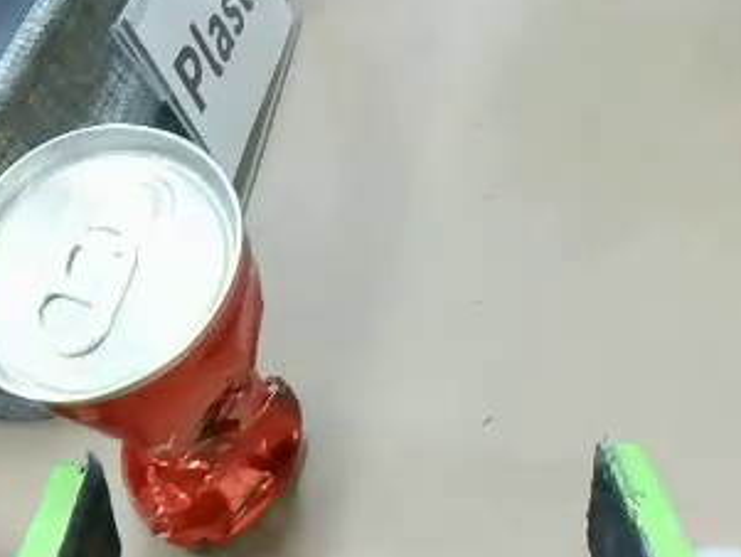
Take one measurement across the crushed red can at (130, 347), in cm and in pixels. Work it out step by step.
True size ≈ 4.2 cm
Endpoints: (68, 416), (243, 225)
Size in pixels = sqrt((243 - 68)^2 + (416 - 225)^2) = 259 px
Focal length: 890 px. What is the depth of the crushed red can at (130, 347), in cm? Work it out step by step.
Depth = focal length * true size / size in pixels = 890 * 4.2 / 259 = 14.4 cm
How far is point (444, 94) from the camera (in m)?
0.346
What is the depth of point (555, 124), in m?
0.331
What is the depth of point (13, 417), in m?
0.263
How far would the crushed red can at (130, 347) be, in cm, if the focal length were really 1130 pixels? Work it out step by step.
Depth = focal length * true size / size in pixels = 1130 * 4.2 / 259 = 18.3 cm
